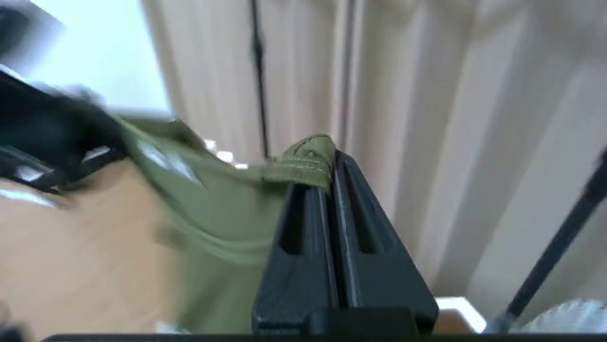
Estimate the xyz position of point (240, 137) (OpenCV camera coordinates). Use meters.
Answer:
(-0.265, -0.147, 1.329)

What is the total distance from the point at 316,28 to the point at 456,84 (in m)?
0.365

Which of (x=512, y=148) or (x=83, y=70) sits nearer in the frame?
(x=512, y=148)

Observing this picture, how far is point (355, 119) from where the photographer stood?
2.911ft

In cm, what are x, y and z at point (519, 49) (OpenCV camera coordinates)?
(40.9, -22.9, 57.5)

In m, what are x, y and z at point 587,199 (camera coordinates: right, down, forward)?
(0.379, 0.038, 0.405)

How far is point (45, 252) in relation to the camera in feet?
4.173

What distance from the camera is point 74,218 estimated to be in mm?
1412

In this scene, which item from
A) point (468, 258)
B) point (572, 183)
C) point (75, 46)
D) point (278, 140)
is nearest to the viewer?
point (572, 183)

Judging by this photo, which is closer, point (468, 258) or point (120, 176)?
point (468, 258)

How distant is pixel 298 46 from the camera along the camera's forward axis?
0.849 meters

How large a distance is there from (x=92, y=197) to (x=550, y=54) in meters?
1.815

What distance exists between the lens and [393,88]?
0.782 meters

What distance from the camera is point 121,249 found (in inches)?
49.83

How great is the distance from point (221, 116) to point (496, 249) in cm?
109.1

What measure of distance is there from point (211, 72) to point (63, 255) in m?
0.963

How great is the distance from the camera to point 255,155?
4.421 feet

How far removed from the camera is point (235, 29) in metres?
0.995

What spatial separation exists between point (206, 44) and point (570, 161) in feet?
3.661

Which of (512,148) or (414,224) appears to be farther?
(414,224)

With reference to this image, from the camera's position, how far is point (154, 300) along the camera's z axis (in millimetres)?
1083

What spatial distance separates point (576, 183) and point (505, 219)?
0.173m

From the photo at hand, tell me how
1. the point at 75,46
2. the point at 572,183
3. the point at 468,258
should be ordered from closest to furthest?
1. the point at 572,183
2. the point at 468,258
3. the point at 75,46
